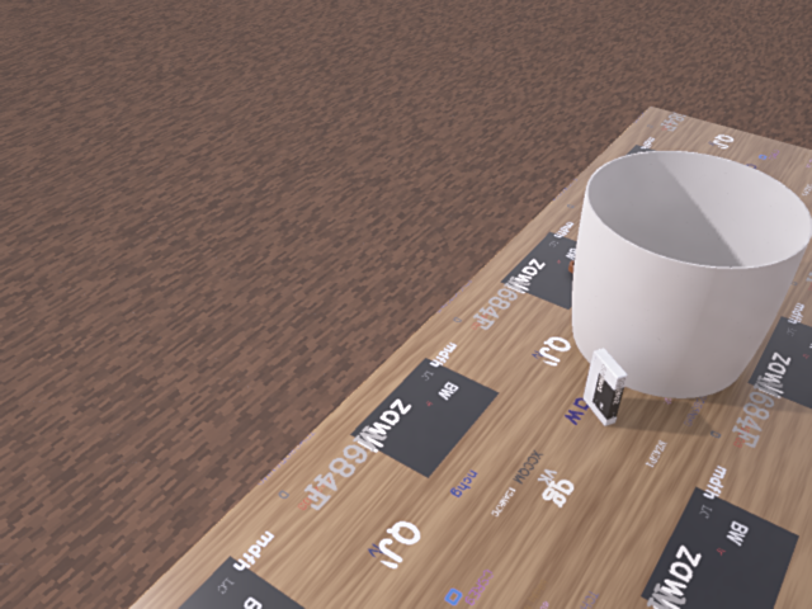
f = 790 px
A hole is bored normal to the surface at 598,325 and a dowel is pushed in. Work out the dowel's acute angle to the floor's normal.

85°

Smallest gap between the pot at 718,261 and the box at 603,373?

2.5 centimetres

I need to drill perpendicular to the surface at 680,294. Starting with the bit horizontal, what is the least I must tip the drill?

1°

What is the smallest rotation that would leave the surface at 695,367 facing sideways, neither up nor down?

6°

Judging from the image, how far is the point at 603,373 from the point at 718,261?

24.1 centimetres

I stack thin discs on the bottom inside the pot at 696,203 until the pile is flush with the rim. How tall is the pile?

16.8 centimetres

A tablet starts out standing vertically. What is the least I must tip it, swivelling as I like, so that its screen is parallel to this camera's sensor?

39°

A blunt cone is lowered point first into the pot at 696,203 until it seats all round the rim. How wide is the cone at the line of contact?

20.3 centimetres

